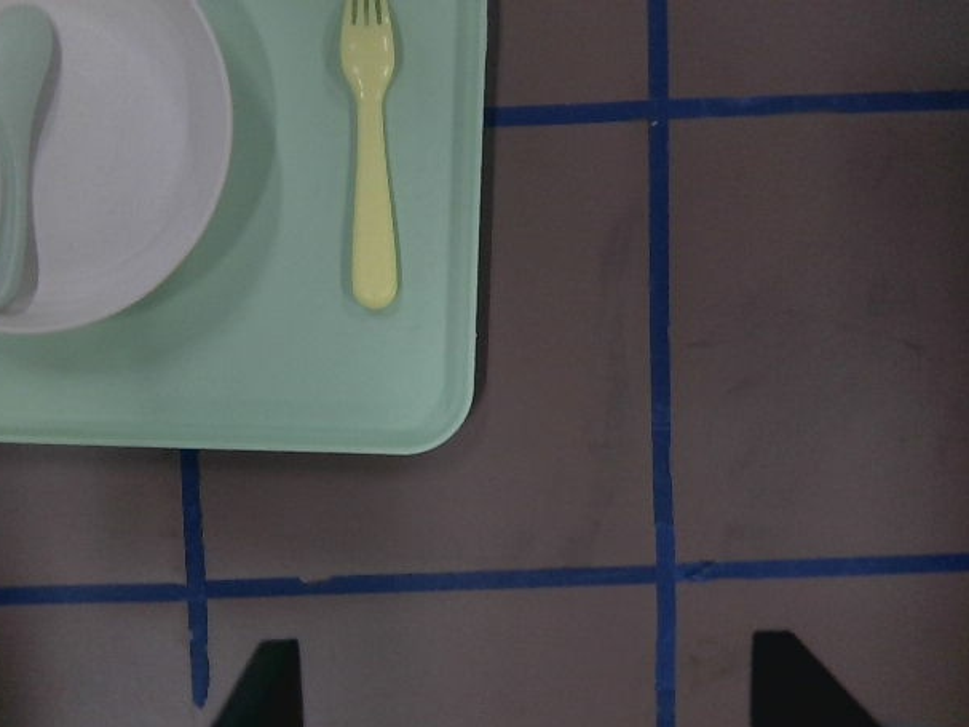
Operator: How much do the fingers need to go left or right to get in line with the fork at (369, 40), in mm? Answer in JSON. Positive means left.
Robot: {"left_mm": 61}
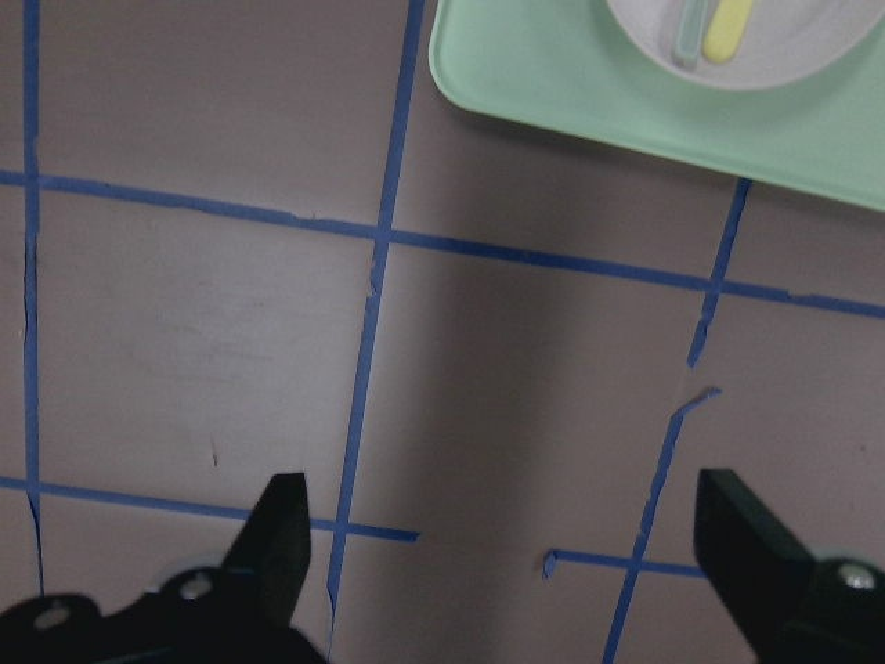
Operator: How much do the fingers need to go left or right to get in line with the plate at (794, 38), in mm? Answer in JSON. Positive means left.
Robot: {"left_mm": -193}
